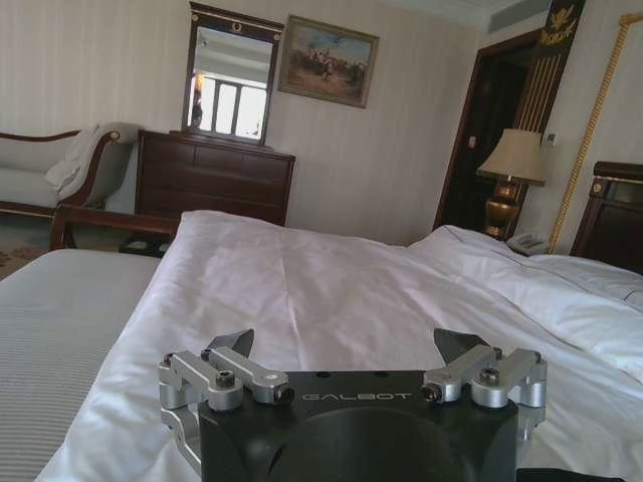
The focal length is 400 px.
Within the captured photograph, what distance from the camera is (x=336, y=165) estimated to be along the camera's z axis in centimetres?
367.9

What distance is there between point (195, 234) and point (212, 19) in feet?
8.099

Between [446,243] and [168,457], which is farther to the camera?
[446,243]

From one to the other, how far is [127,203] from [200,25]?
155.6 cm

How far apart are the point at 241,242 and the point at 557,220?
2.075 meters

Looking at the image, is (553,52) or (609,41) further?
(553,52)

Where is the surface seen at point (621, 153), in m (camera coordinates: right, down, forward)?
(1.608, -0.508, 2.139)

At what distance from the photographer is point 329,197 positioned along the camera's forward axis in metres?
3.745

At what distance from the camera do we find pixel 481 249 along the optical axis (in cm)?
153.1

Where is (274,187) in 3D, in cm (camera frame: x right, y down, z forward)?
(-39.2, -47.0, 314.5)

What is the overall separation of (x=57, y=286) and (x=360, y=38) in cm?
313.0

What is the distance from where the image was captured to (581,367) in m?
0.909

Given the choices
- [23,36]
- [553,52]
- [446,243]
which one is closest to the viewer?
[446,243]

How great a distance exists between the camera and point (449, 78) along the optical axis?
3663mm

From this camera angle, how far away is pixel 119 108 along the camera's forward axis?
125.68 inches

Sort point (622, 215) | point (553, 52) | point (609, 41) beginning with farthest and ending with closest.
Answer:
point (553, 52) → point (609, 41) → point (622, 215)

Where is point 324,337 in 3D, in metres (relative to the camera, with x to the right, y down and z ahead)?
(-0.001, 0.183, 0.799)

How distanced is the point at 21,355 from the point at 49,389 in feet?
0.479

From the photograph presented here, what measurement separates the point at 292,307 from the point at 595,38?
2668 millimetres

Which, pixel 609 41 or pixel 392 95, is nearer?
pixel 609 41

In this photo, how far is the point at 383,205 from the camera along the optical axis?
3.874 meters

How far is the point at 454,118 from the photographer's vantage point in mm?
3778

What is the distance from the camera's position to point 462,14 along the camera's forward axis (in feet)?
11.574
